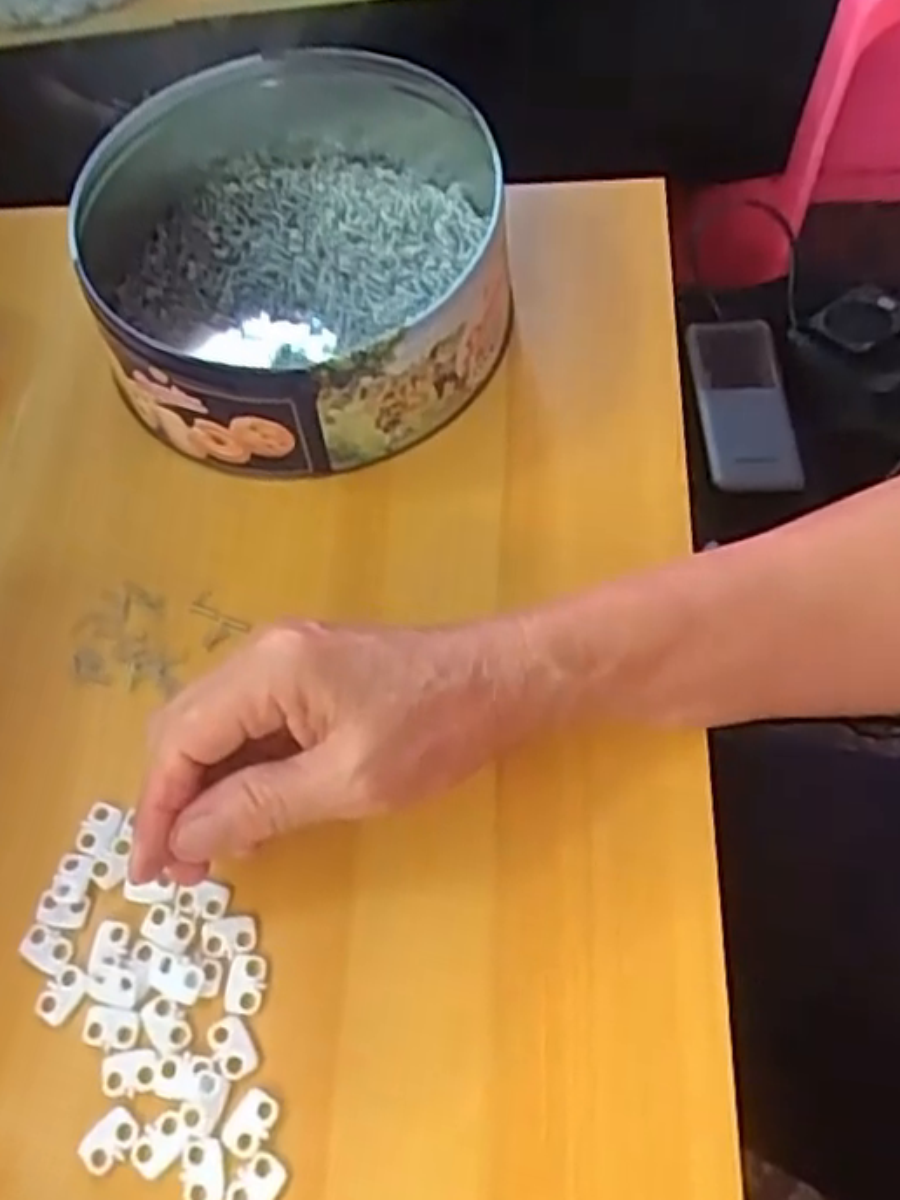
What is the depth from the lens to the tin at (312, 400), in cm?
49.5
